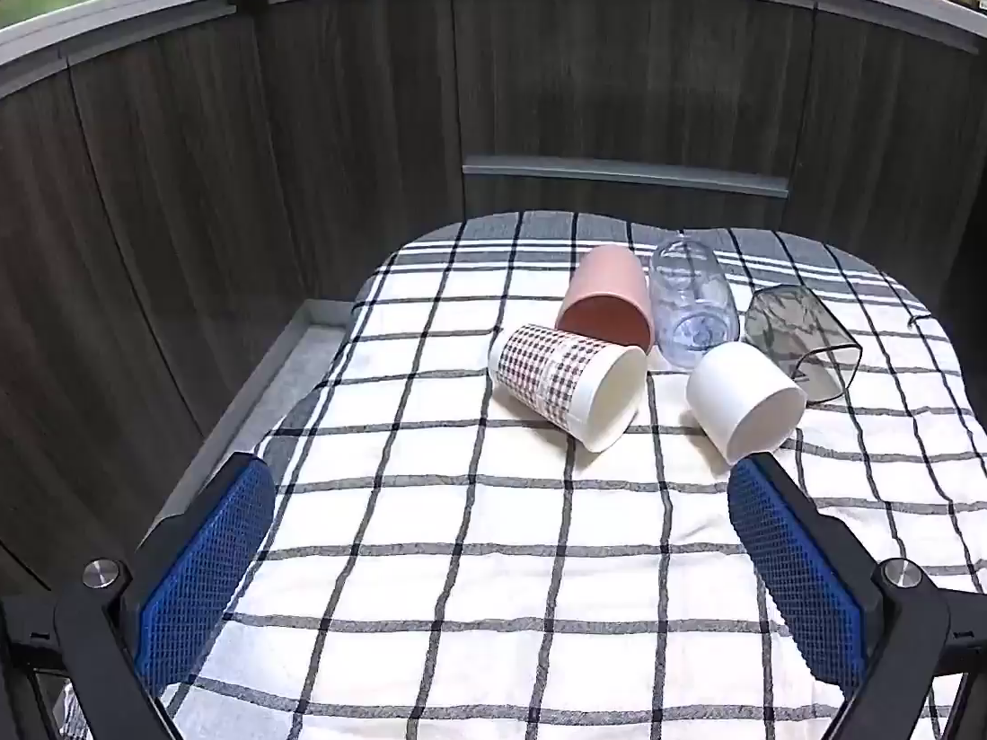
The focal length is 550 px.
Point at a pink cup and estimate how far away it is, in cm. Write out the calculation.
Pixel: (604, 304)
Endpoints: (570, 282), (649, 303)
Size in the image = sqrt((649 - 570)^2 + (303 - 282)^2) = 82 px
Real size: about 6.3 cm
Depth = focal length * real size / size in the image = 550 * 6.3 / 82 = 42.3 cm
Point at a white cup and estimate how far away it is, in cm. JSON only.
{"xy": [749, 406], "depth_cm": 30.8}
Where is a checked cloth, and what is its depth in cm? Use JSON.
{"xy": [485, 637], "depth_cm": 25.0}
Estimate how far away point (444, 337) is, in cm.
46.4
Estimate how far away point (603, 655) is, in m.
0.239
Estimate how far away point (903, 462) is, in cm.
32.0
